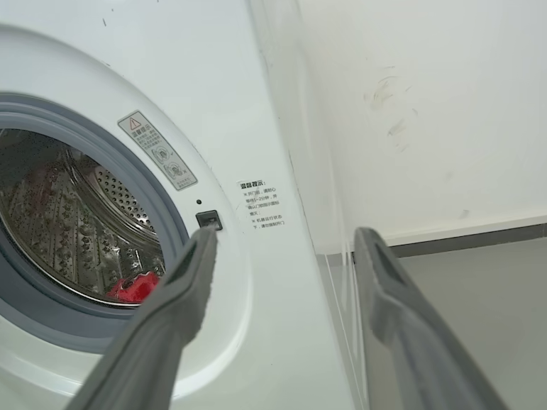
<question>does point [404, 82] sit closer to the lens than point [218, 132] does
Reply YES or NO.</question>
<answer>NO</answer>
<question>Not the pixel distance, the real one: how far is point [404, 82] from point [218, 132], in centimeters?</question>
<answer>66.1</answer>
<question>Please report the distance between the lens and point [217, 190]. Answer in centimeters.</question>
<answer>33.6</answer>
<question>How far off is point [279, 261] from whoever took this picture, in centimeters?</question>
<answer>33.7</answer>
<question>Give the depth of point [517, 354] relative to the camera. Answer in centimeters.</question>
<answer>62.8</answer>
